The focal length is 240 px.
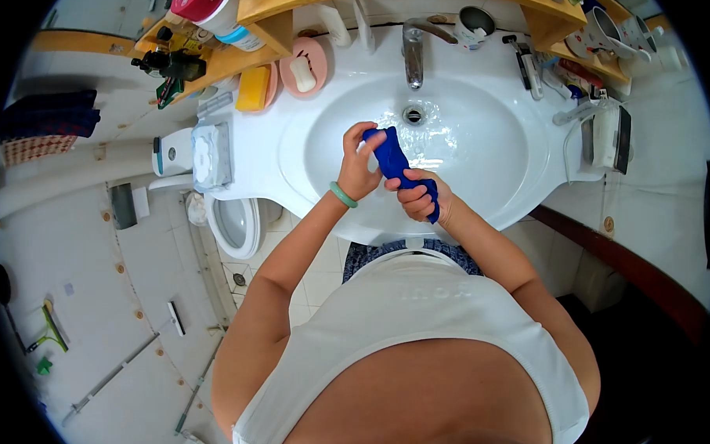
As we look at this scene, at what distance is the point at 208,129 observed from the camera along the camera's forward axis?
499 millimetres

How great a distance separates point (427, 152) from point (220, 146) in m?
0.55

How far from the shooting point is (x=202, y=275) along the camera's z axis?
1.57 m

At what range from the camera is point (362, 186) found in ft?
1.38

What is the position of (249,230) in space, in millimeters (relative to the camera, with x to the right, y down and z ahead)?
(-552, 46, 1185)

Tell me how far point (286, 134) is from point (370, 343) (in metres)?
0.49

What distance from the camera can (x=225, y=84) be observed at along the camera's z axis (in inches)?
17.95

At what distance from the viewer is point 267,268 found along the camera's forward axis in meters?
0.39

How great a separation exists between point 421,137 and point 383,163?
0.31 meters

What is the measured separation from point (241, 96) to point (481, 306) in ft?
2.00

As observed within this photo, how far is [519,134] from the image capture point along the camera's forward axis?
1.547 ft

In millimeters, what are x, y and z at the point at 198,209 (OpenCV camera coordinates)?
(-1075, -76, 1401)

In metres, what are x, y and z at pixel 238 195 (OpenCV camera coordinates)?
(-0.325, -0.073, 0.613)

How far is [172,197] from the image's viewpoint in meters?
1.35

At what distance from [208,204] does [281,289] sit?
114.5cm

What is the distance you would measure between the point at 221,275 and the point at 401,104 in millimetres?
1883

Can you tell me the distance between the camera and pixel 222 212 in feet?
4.17

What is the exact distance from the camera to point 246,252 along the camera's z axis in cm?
124.1
